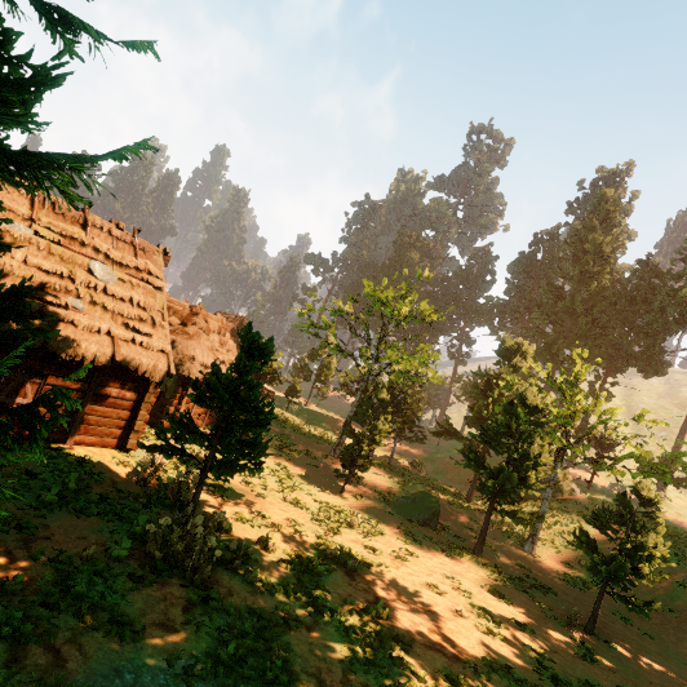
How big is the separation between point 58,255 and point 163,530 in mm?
10160

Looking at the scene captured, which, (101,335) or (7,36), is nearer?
(7,36)

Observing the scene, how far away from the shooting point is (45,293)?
12.8 meters

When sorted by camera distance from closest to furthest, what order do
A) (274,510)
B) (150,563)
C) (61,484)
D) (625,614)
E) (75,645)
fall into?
1. (75,645)
2. (150,563)
3. (61,484)
4. (274,510)
5. (625,614)

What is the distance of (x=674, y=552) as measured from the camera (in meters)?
23.9

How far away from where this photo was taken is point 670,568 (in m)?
22.2

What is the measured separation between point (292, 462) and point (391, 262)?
4660cm

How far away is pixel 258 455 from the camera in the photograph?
11101 mm

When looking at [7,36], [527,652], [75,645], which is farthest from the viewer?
[527,652]

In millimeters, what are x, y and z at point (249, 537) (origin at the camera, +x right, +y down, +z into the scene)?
(-3005, 6235, 12815)

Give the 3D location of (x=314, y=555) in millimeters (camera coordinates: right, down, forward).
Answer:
(-896, 6456, 12151)

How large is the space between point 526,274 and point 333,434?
3769 cm

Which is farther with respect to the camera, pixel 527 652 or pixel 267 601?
pixel 527 652

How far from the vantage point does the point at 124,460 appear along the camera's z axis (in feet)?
47.2

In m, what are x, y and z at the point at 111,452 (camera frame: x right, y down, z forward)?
(-8.40, 3.99, 14.60)

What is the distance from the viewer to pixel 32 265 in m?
13.2

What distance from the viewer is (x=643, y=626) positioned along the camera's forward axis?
1860cm

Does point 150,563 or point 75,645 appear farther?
point 150,563

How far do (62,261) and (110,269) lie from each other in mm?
1558

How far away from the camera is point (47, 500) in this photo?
33.4ft

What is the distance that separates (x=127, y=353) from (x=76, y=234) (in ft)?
16.0

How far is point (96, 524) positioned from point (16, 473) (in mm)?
2670

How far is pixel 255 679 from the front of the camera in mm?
6992
